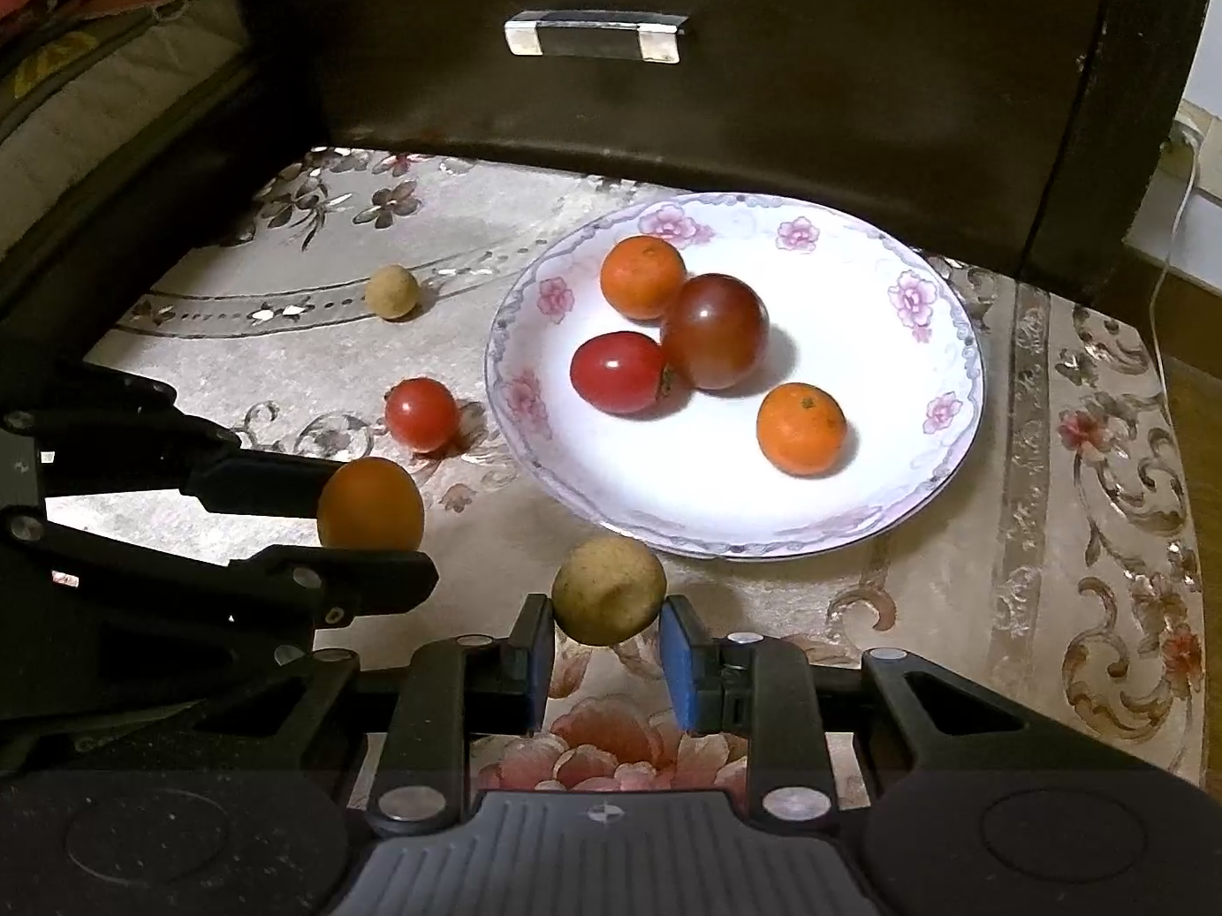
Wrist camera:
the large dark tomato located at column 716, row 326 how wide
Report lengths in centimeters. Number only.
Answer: 3.7
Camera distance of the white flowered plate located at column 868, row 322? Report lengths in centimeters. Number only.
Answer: 25.3
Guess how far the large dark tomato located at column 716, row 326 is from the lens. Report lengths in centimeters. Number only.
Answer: 22.2
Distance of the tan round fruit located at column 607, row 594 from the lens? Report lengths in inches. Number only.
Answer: 5.4
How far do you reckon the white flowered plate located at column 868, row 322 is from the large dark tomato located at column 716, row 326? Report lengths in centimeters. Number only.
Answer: 7.7
